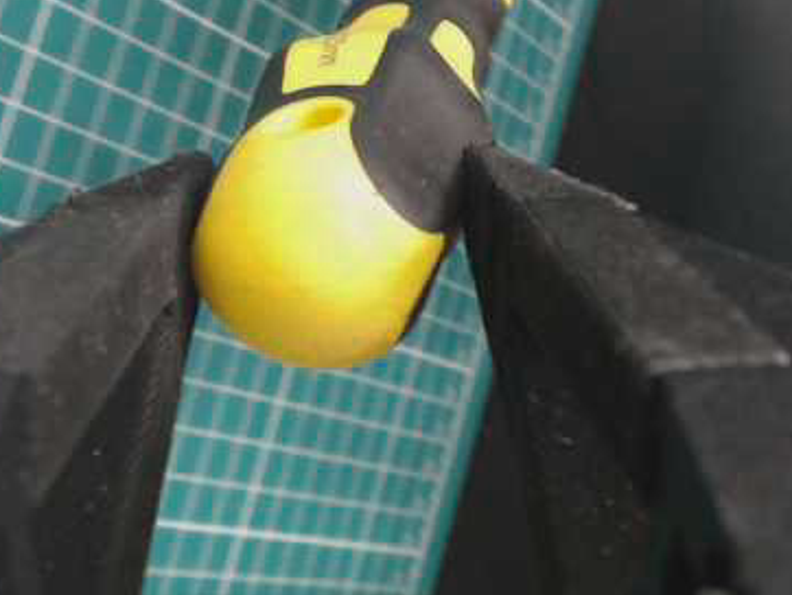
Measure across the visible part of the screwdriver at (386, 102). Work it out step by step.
True size ≈ 2.4 cm
Endpoints: (278, 54), (477, 143)
Size in pixels = √((477 − 278)² + (143 − 54)²) = 218 px
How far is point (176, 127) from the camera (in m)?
0.279
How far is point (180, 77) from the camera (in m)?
0.277
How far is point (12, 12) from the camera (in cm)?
24.3
